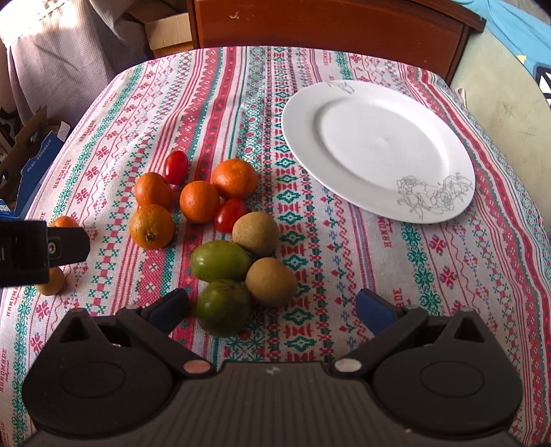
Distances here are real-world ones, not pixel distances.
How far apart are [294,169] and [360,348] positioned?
165 millimetres

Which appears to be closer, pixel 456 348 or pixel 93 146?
pixel 456 348

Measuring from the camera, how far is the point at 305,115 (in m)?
0.229

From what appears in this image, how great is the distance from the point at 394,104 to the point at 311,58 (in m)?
0.147

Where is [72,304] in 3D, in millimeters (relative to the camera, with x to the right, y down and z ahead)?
(-147, 54, 141)

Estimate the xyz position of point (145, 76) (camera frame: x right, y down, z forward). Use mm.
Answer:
(-190, -234, 301)

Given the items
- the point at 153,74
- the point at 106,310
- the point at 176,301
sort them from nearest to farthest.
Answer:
the point at 176,301 → the point at 106,310 → the point at 153,74

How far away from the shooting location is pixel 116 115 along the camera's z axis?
258mm

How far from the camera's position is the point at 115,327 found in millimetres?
74

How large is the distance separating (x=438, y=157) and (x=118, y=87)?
1.409 ft

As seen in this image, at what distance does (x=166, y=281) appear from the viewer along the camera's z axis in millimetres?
158

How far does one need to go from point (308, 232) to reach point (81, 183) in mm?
223

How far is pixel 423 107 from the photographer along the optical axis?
0.810 feet

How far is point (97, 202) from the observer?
0.187 metres

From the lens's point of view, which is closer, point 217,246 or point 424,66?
point 217,246

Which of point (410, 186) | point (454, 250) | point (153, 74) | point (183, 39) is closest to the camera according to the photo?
point (454, 250)

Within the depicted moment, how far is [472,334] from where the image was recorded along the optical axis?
6.0 centimetres

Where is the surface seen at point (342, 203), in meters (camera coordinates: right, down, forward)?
(0.052, -0.021, 0.185)

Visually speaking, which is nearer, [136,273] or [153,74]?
[136,273]

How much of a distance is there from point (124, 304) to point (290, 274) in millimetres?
112

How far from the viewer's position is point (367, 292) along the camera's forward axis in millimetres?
119

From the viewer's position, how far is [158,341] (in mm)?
65

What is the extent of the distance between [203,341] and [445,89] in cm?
47.7
